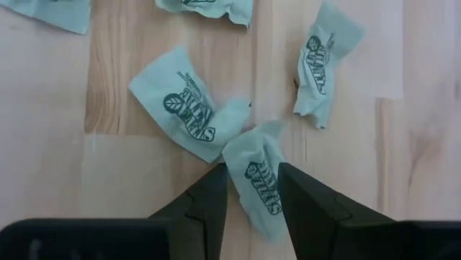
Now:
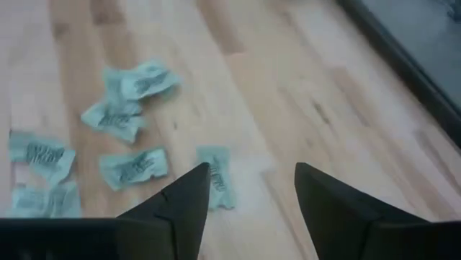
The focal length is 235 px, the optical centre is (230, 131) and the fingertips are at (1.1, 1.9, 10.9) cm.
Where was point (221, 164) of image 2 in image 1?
[332, 55]
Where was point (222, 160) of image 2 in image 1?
[336, 51]
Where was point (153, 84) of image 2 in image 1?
out of view
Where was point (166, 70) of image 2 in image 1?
out of view
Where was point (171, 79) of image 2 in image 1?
out of view
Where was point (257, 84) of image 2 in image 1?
out of view
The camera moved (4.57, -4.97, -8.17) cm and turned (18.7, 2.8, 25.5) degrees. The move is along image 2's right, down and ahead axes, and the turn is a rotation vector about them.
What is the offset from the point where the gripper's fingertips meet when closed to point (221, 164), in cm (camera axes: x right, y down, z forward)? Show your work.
Match in image 1: (332, 55)
Lens distortion: small
Corrected for the turn = (332, 55) rotated by (-18.7, -2.8, -25.5) degrees = (289, 102)
Disparity in x = 289 - 221 = 68 px
Pixels from centre = 289 - 230 = 59 px
Depth = (focal length * move right - pixels from centre * move ahead) / disparity = (235 * 4.57 - 59 * (-8.17)) / 68 = (1073.95 - (-482.03)) / 68 = 1555.98 / 68 = 22.9 cm
Right of the camera = (x - centre x) * depth / focal length = (221 - 230) * 22.9 / 235 = -0.9 cm
Down from the camera = (y - centre y) * depth / focal length = (164 - 131) * 22.9 / 235 = 3.2 cm
From the fingertips = (right, down, depth) - fingertips = (-0.9, 3.2, 22.9) - (1.1, 1.9, 10.9) = (-2.0, 1.3, 12.0) cm
Between the fingers? no
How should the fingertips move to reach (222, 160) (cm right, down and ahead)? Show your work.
Match in image 1: (336, 51)
Lens distortion: small
Corrected for the turn = (336, 51) rotated by (-18.7, -2.8, -25.5) degrees = (291, 98)
Disparity in x = 291 - 222 = 69 px
Pixels from centre = 291 - 230 = 61 px
Depth = (focal length * move right - pixels from centre * move ahead) / disparity = (235 * 4.57 - 61 * (-8.17)) / 69 = (1073.95 - (-498.37)) / 69 = 1572.32 / 69 = 22.8 cm
Right of the camera = (x - centre x) * depth / focal length = (222 - 230) * 22.8 / 235 = -0.8 cm
Down from the camera = (y - centre y) * depth / focal length = (160 - 131) * 22.8 / 235 = 2.8 cm
From the fingertips = (right, down, depth) - fingertips = (-0.8, 2.8, 22.8) - (1.1, 1.9, 10.9) = (-1.9, 0.9, 11.9) cm
Between the fingers? no
